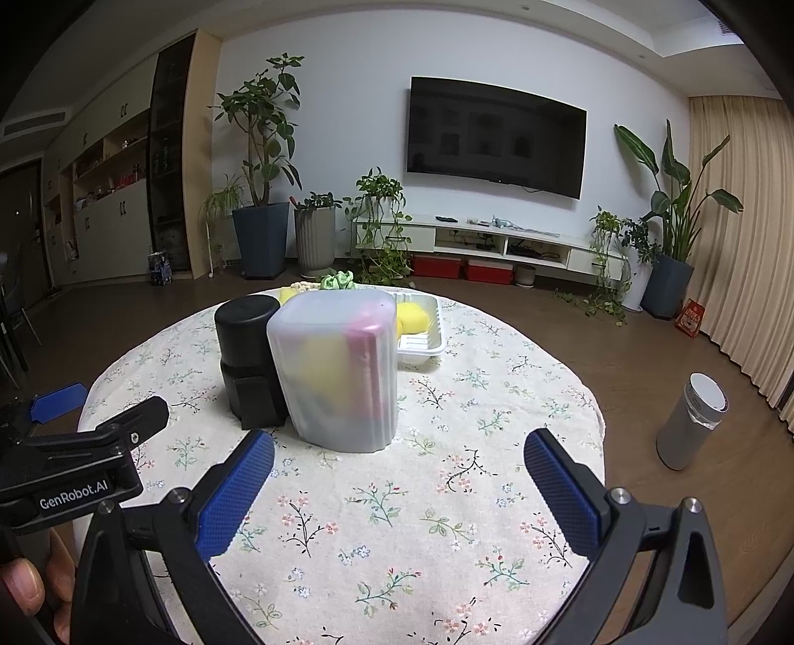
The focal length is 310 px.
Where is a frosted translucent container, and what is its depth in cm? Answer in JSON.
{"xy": [340, 370], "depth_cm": 22.8}
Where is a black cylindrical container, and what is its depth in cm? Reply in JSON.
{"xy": [248, 353], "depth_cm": 25.6}
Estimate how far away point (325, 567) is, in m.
0.169
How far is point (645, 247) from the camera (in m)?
1.695
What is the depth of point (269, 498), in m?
0.214
